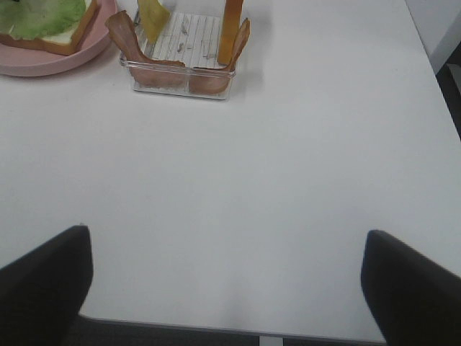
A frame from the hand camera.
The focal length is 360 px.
Operator question: is the pink plate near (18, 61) on the right of the gripper? Yes or no?
no
How far must the end effector move forward until its tips are level with the pink plate (mm)? Reply in plain English.
Counting only the direction the gripper points, the pink plate is ahead of the jaw tips by 365 millimeters.
